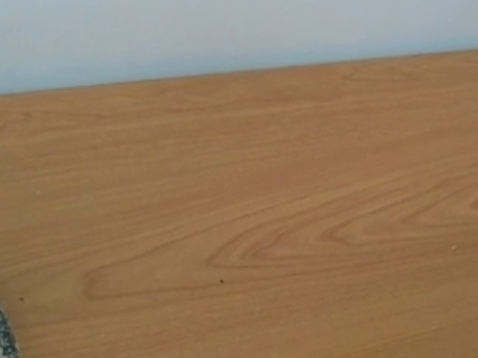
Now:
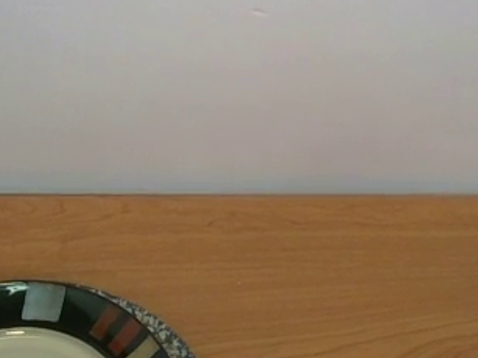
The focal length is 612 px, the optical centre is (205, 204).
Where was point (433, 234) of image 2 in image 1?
[251, 112]
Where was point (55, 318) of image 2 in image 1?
out of view
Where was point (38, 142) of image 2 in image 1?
out of view
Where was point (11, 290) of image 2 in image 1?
out of view
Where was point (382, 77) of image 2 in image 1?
out of view
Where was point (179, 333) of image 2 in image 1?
out of view
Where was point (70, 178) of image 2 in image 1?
out of view
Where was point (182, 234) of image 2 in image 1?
out of view
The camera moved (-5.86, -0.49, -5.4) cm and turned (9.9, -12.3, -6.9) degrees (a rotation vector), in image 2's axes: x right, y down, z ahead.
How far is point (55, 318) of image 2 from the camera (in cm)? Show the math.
Same point in image 1: out of view, so can't triangulate
Depth by eye ≈ 42.5 cm
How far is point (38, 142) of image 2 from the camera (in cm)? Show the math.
Same point in image 1: out of view, so can't triangulate
Depth by eye ≈ 56.8 cm
